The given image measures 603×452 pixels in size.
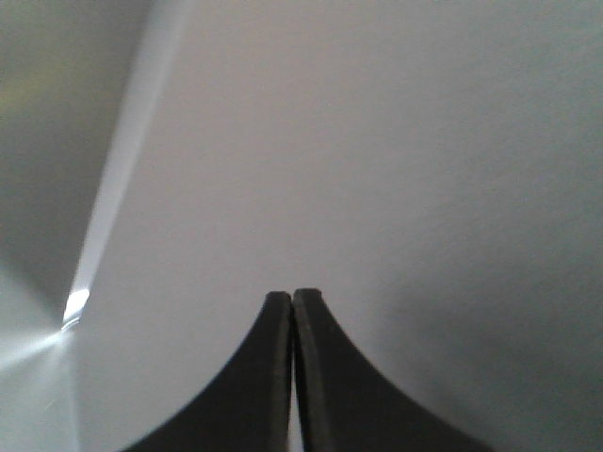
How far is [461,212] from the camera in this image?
5.03 inches

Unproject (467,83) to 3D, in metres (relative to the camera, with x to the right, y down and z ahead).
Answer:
(0.051, -0.035, 0.132)

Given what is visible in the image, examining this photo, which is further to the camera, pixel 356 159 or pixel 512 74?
pixel 356 159

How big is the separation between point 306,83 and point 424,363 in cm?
13.4

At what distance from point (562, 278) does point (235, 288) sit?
18.1 cm

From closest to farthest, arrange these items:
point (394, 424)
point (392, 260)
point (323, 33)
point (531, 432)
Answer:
point (394, 424)
point (531, 432)
point (392, 260)
point (323, 33)

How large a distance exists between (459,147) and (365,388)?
3.20 inches

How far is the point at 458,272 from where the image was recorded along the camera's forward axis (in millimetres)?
126

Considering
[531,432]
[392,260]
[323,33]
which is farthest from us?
[323,33]

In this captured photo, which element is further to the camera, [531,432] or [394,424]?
[531,432]

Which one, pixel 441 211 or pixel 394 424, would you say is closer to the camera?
pixel 394 424

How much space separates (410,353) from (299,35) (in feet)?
0.514

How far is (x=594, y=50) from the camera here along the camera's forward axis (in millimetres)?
115

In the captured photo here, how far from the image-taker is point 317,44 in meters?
0.210

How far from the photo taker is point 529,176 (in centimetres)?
11.1

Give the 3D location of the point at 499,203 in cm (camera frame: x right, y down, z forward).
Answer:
(5.3, -0.1, 11.7)

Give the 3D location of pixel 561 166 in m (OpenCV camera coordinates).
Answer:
(0.062, -0.009, 0.105)

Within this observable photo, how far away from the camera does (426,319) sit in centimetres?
13.5

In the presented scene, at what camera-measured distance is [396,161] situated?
15.3cm

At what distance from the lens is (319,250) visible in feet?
0.618

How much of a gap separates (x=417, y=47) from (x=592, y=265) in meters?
0.085

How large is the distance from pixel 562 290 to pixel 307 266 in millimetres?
106

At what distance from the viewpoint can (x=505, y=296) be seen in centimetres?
11.4
